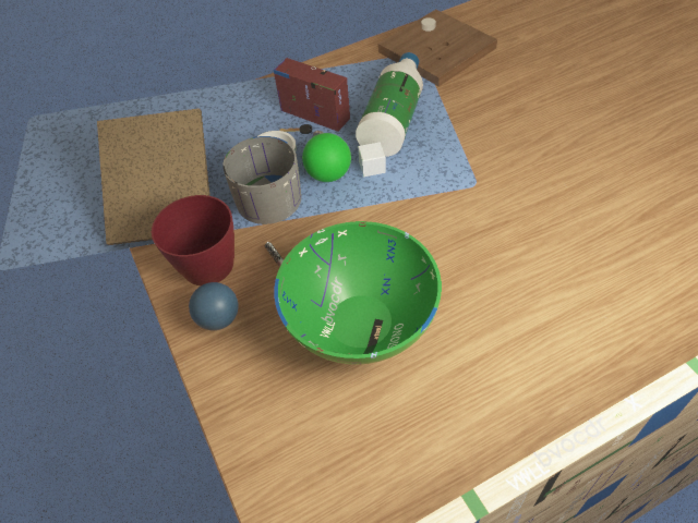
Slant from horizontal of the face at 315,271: 54 deg
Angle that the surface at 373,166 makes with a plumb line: 0 deg
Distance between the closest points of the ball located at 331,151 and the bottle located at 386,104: 2.6 centimetres
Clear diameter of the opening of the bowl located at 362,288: 17.1 centimetres
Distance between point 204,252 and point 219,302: 6.0 centimetres
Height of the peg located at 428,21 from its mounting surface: 1.0 centimetres
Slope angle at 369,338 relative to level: 0 deg
